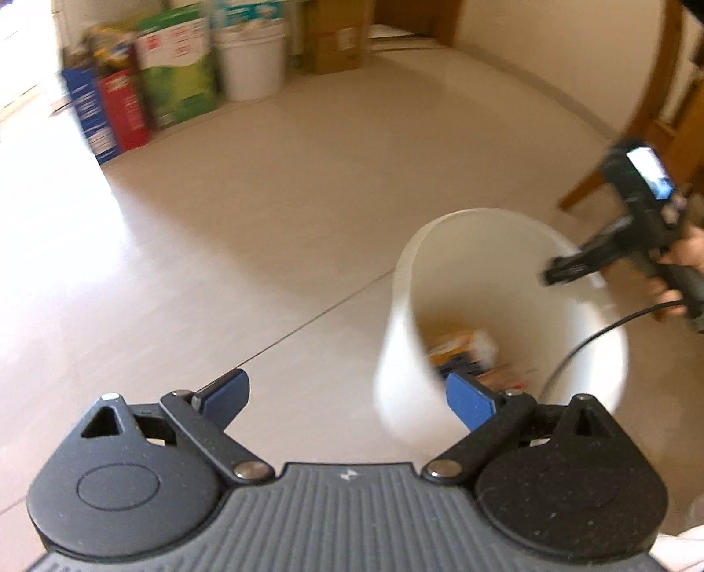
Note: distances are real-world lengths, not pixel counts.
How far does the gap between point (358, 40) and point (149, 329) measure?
1.273m

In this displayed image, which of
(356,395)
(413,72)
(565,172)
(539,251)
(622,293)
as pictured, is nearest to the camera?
(539,251)

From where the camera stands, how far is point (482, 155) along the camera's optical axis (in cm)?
89.5

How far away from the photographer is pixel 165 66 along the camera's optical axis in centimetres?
67.5

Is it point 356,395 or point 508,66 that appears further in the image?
point 508,66

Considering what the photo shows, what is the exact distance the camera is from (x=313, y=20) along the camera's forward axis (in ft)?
2.958

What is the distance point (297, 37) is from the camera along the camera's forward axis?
1010mm

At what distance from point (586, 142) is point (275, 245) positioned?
143.1 cm

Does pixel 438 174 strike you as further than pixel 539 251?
Yes

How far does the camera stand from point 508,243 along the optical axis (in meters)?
0.402

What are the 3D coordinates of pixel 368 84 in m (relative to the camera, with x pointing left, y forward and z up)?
(-0.059, 1.101, 0.816)

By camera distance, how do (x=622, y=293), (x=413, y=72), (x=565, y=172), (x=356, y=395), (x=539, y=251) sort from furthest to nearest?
(x=413, y=72) → (x=565, y=172) → (x=622, y=293) → (x=356, y=395) → (x=539, y=251)

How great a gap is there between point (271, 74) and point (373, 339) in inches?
37.61

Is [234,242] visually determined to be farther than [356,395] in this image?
Yes

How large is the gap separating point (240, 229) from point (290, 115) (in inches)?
20.04

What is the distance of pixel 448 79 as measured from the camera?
4.017 feet

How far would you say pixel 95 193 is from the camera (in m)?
0.737

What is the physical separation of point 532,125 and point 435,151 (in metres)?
0.601

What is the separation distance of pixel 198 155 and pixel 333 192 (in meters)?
0.443

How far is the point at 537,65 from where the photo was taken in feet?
4.317

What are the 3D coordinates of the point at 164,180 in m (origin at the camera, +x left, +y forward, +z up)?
(0.534, 0.766, 0.311)

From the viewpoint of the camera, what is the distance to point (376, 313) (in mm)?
596

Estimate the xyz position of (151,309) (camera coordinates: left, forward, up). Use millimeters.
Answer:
(413, 569, -39)
